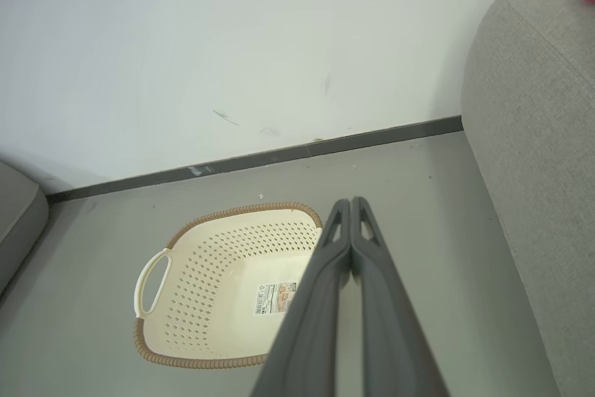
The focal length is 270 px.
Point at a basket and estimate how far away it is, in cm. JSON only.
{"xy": [239, 252], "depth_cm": 55.2}
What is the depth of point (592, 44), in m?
0.205
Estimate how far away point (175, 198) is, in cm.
77.2
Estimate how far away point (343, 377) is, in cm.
40.5
